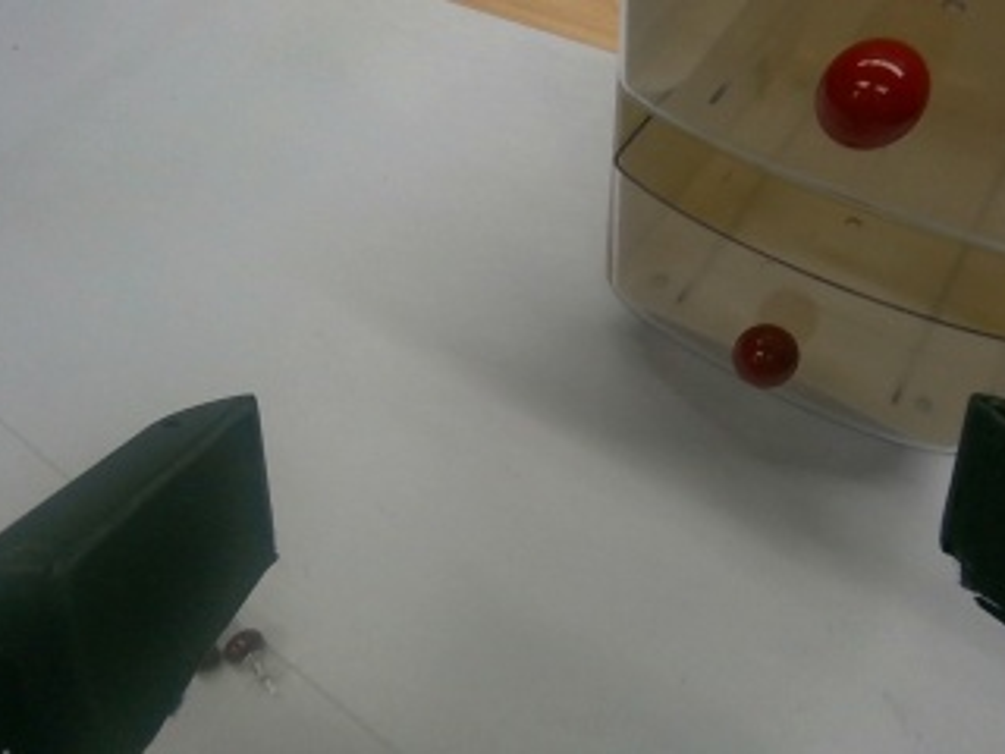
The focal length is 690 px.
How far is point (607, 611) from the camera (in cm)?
20.7
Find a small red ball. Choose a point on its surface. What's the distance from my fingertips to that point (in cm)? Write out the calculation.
Where the fingertips would meet: at (596, 416), depth ~ 11.2 cm
Small red ball: at (874, 89), depth ~ 11.1 cm
Ahead = object depth - fingertip depth = 11.1 - 11.2 = -0.1 cm
Right of the fingertips ~ 4.6 cm
Down from the fingertips ~ -5.3 cm
Straight-line distance = sqrt(ahead**2 + right**2 + down**2) = sqrt((-0.1)**2 + 4.6**2 + (-5.3)**2) = 7.0 cm
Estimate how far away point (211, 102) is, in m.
0.345
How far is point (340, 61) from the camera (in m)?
0.355
